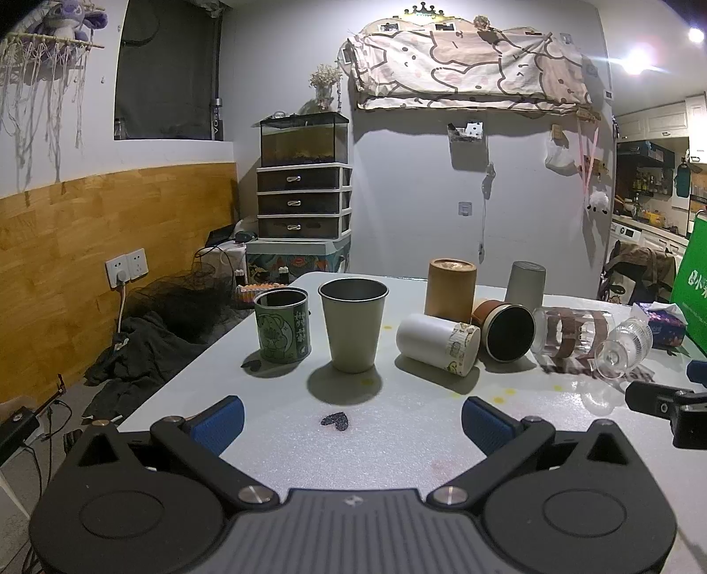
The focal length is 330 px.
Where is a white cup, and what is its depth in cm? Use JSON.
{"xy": [442, 343], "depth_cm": 37.4}
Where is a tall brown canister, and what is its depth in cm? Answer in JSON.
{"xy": [450, 277], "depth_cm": 40.8}
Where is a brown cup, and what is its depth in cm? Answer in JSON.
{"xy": [507, 326], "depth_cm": 40.2}
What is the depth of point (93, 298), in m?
0.709
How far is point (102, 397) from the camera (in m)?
0.587
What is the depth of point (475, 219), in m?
1.173
